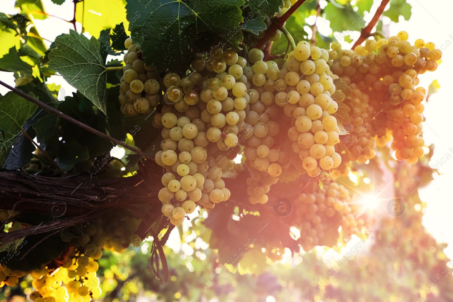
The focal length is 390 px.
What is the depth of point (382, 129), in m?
0.46
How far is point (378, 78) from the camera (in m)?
0.44
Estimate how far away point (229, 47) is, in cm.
34.3
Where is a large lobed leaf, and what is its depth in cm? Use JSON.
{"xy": [81, 65], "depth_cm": 35.7}
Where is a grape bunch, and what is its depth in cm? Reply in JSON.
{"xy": [390, 89], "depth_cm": 43.0}
